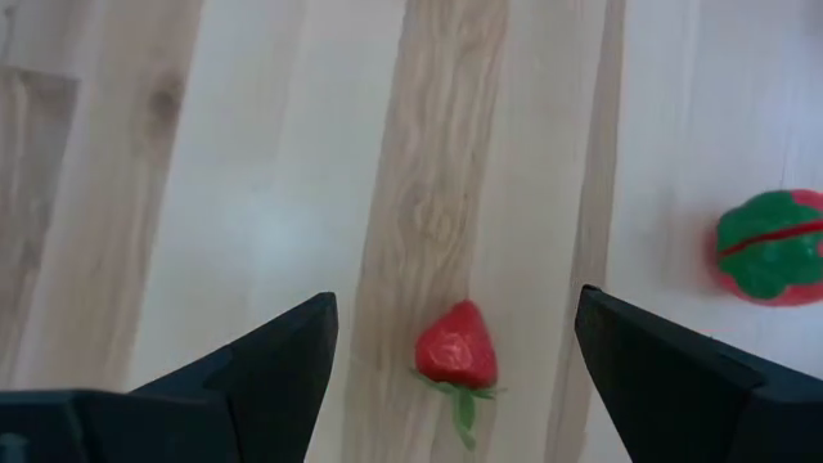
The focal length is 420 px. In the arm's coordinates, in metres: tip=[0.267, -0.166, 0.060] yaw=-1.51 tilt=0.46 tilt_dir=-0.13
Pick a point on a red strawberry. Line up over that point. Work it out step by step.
Red strawberry: at (458, 347)
Where the gripper would land: (426, 297)
Error right in the image ≈ 0.009 m
Error up in the image ≈ -0.018 m
Image right, in the arm's axes = (cos(yaw), sin(yaw)) = (cos(-1.51), sin(-1.51)) = (0.061, -0.998)
Image up, in the arm's axes = (-sin(yaw), cos(yaw)) = (0.998, 0.061)
Move = error right × image right + error up × image up = 0.009 × (0.061, -0.998) + (-0.018) × (0.998, 0.061) = (-0.017, -0.010) m
Goal = tip + move = (0.267, -0.166) + (-0.017, -0.010) = (0.250, -0.176) m
Distance to move = √((-0.017)² + (-0.010)²) = 0.01972 m
Already lined up (within 0.02 m)? 0.01972 < 0.02, so yes
